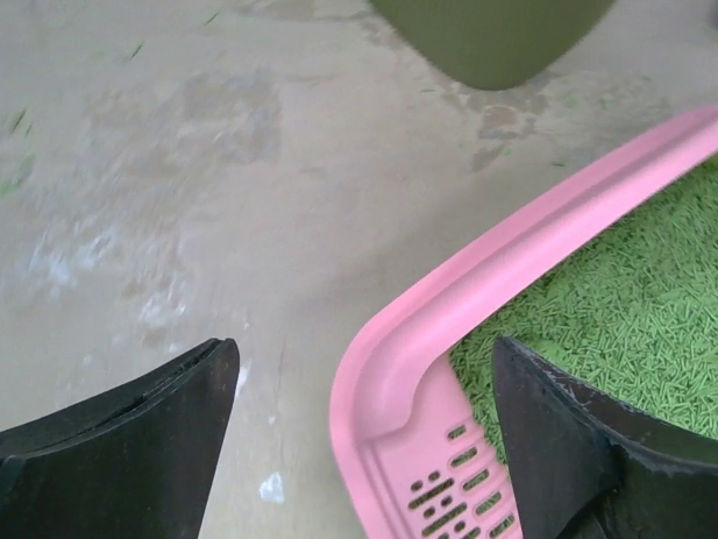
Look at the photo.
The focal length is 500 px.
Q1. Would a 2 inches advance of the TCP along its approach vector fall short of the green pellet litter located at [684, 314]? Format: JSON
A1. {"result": true}

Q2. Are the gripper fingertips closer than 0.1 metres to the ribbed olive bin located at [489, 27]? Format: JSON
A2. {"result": false}

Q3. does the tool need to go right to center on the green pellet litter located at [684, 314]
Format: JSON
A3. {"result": true}

